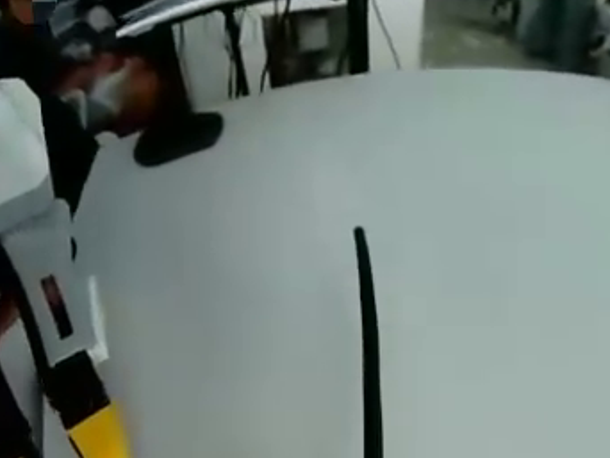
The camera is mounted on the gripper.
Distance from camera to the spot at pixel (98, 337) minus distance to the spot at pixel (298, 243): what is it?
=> About -13.6 cm
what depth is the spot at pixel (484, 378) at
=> About 17.1 cm
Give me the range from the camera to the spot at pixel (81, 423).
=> About 10.1 cm
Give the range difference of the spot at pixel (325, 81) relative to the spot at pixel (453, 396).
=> About 30.5 cm
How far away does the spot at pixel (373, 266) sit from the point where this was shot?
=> About 23.6 cm
